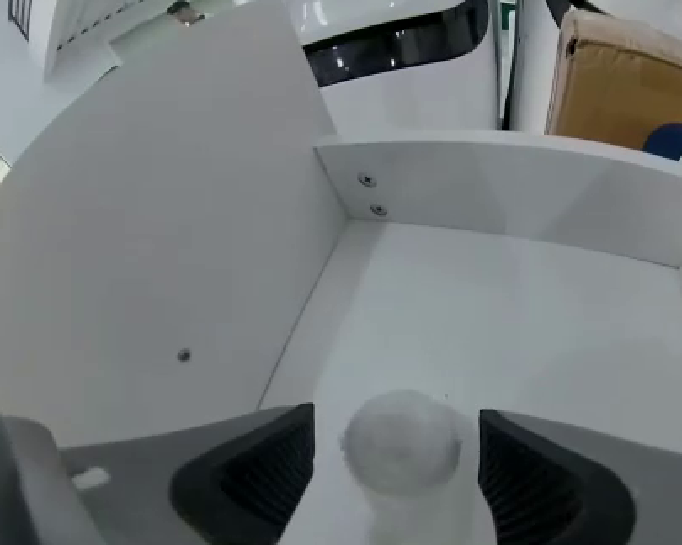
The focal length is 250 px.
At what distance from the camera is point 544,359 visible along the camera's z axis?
11.9cm

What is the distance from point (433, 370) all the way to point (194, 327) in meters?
0.143

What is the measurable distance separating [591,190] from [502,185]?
0.185 ft

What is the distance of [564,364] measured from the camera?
4.39 inches

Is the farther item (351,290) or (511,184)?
(351,290)

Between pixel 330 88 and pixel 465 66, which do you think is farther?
pixel 330 88

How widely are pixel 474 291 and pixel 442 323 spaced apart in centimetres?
3.3

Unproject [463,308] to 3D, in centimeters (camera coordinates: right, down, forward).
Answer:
(8.3, 2.4, 15.8)

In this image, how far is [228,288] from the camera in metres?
0.149

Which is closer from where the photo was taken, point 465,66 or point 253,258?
point 253,258

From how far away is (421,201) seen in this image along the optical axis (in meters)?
0.185

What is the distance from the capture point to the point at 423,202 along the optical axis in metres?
0.186

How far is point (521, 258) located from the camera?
0.511 ft

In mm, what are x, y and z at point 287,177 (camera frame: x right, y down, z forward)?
(-38, -65, 172)

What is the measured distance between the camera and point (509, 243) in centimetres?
16.5

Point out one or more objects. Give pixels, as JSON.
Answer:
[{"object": "small bottle", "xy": [406, 530]}]

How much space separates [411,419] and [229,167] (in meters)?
0.181

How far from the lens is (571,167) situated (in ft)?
0.331
